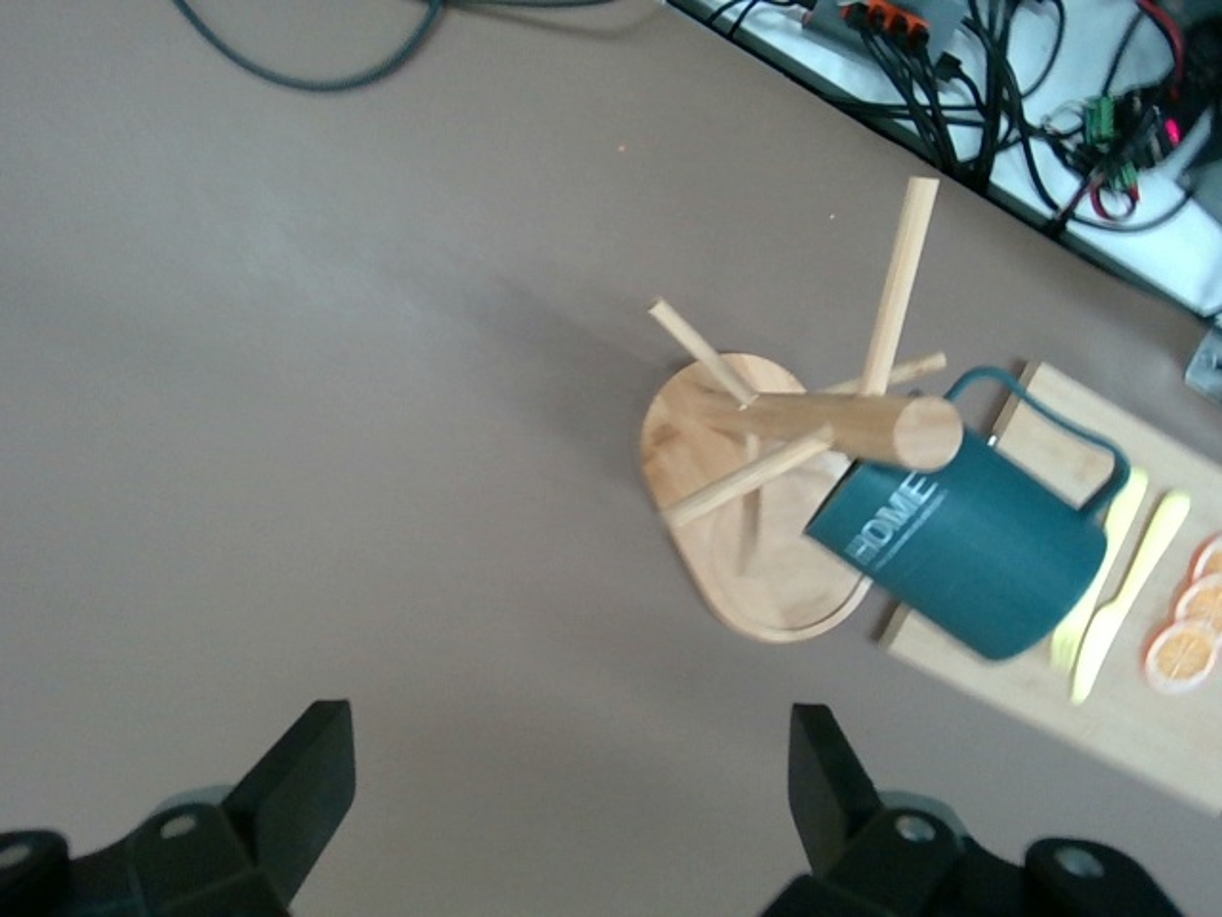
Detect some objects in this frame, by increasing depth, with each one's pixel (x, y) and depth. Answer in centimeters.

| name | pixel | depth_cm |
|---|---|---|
| teal mug | [976, 545] | 28.9 |
| wooden mug tree | [737, 455] | 52.2 |
| yellow knife | [1125, 505] | 55.1 |
| yellow knife | [1171, 511] | 55.5 |
| orange slice | [1184, 654] | 57.1 |
| wooden cutting board | [1171, 742] | 58.6 |

